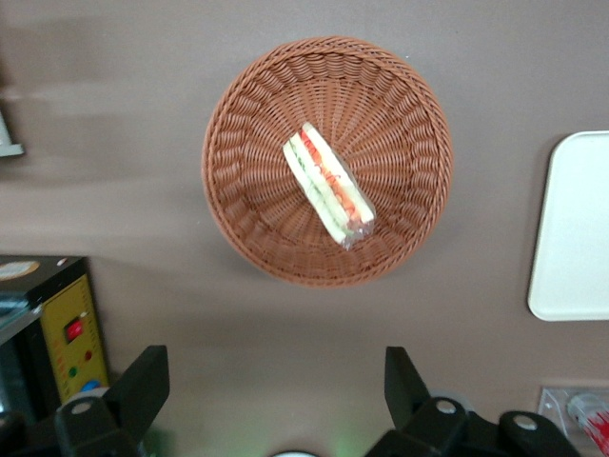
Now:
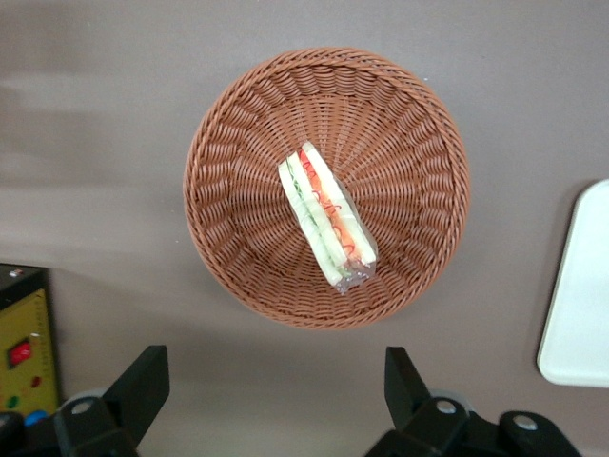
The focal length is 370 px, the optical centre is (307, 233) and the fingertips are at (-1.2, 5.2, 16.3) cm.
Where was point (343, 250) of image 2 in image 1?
[345, 212]
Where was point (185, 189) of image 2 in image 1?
[203, 174]
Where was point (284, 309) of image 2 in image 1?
[299, 273]
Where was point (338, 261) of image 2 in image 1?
[341, 222]
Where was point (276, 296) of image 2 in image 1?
[290, 262]
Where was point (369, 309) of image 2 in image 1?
[373, 266]
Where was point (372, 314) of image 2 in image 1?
[376, 270]
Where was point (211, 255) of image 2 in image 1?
[231, 230]
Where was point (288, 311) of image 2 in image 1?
[302, 274]
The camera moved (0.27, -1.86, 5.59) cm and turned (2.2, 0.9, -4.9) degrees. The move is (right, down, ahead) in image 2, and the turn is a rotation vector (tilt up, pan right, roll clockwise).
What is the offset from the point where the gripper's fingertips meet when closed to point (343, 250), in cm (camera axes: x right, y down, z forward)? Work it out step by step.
In image 1: (345, 212)
Lens distortion: small
With the camera's turn undone = (345, 212) rotated by (-2.2, -0.9, 4.9) degrees = (340, 229)
Parallax in y = 229 − 250 = -21 px
Pixels from centre = 229 − 233 = -4 px
Depth = (focal length × move down − pixels from centre × move ahead) ÷ parallax = (370 × (-1.86) − (-4) × 5.59) ÷ (-21) = (-688.2 − (-22.36)) ÷ (-21) = -665.84 ÷ (-21) = 31.7 cm
Right of the camera = (x − centre x) × depth ÷ focal length = (343 − 307) × 31.7 ÷ 370 = 3.1 cm
Down from the camera = (y − centre y) × depth ÷ focal length = (250 − 233) × 31.7 ÷ 370 = 1.5 cm
From the fingertips = (right, down, depth) − fingertips = (3.1, 1.5, 31.7) − (-1.2, 5.2, 16.3) = (4.3, -3.7, 15.4) cm
Between the fingers? no
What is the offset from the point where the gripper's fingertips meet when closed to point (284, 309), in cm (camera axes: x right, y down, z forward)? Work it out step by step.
In image 1: (299, 273)
Lens distortion: small
With the camera's turn undone = (299, 273) rotated by (-2.2, -0.9, 4.9) degrees = (289, 286)
Parallax in y = 286 − 309 = -23 px
Pixels from centre = 286 − 233 = 53 px
Depth = (focal length × move down − pixels from centre × move ahead) ÷ parallax = (370 × (-1.86) − 53 × 5.59) ÷ (-23) = (-688.2 − 296.27) ÷ (-23) = -984.47 ÷ (-23) = 42.8 cm
Right of the camera = (x − centre x) × depth ÷ focal length = (284 − 307) × 42.8 ÷ 370 = -2.7 cm
Down from the camera = (y − centre y) × depth ÷ focal length = (309 − 233) × 42.8 ÷ 370 = 8.8 cm
From the fingertips = (right, down, depth) − fingertips = (-2.7, 8.8, 42.8) − (-1.2, 5.2, 16.3) = (-1.5, 3.6, 26.5) cm
Between the fingers? no
